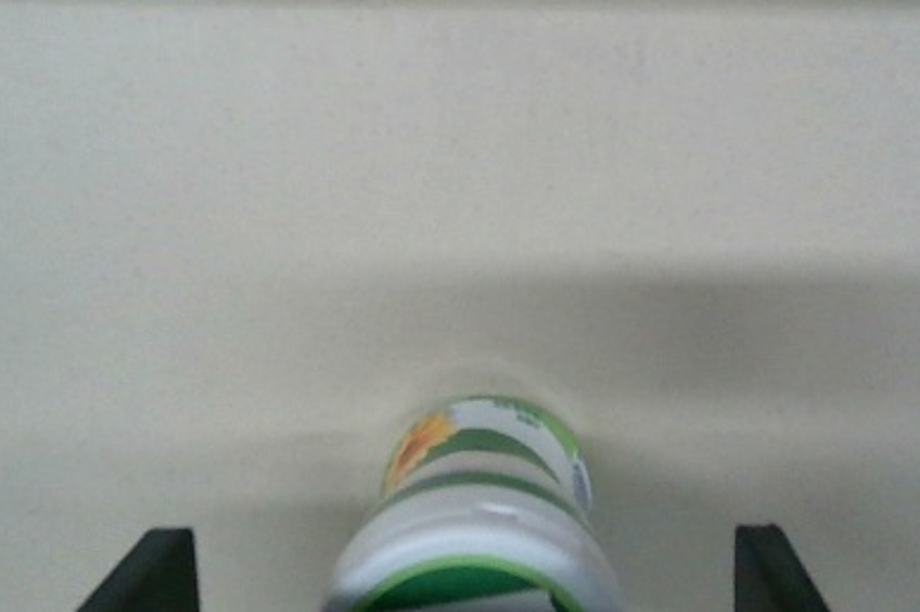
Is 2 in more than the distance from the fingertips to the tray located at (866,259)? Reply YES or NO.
NO
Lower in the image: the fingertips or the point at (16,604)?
the point at (16,604)
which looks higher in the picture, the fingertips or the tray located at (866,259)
the tray located at (866,259)
